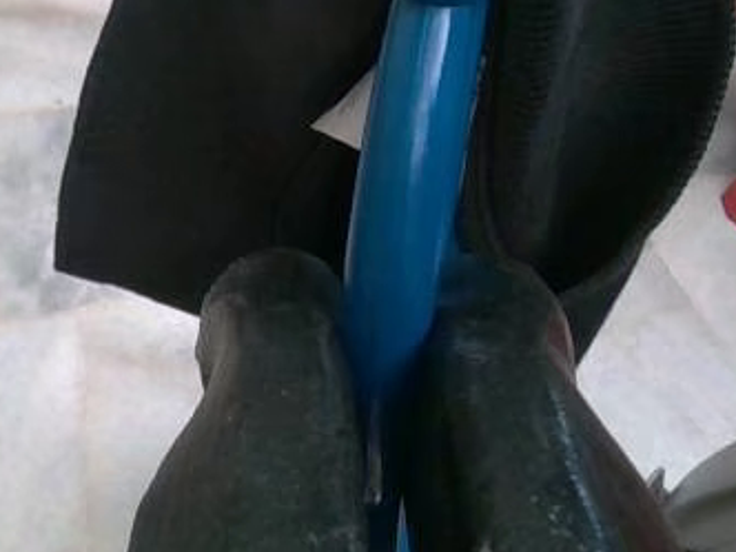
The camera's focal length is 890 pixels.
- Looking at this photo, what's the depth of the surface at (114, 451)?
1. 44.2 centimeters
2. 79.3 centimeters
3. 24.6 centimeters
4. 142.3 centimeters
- 2.
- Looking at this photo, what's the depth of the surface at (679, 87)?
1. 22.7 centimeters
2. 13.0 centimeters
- 2.
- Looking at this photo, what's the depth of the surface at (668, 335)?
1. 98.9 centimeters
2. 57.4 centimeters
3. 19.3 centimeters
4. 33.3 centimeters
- 1.
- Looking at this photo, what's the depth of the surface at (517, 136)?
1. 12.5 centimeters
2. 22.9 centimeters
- 1.
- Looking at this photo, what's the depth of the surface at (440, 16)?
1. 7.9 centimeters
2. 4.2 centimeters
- 1.
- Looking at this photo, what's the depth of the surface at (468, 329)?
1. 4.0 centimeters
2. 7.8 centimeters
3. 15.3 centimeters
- 2.
